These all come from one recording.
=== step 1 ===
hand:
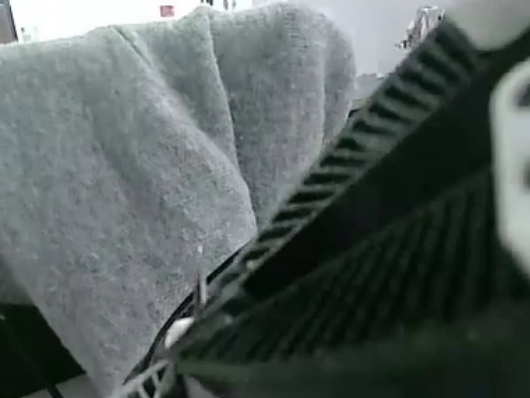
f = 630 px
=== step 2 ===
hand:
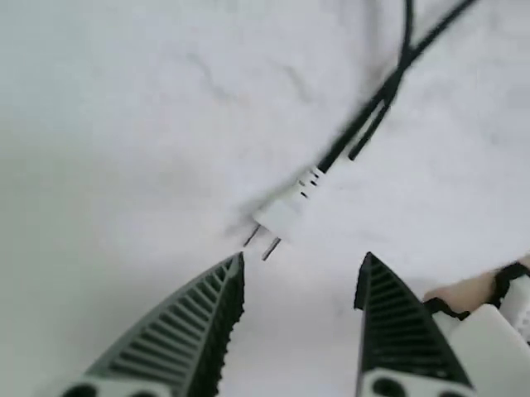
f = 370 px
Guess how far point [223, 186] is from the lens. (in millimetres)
188
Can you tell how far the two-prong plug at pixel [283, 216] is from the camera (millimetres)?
198
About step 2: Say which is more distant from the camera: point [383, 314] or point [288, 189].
point [288, 189]
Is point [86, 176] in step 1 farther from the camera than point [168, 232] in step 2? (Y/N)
Y
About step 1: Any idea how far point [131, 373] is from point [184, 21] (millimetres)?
219
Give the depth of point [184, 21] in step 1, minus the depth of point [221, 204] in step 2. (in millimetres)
209
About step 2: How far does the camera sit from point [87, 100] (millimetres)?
163
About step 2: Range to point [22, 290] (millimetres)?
204
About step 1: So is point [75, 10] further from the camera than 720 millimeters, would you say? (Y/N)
Y
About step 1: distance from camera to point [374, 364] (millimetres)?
60
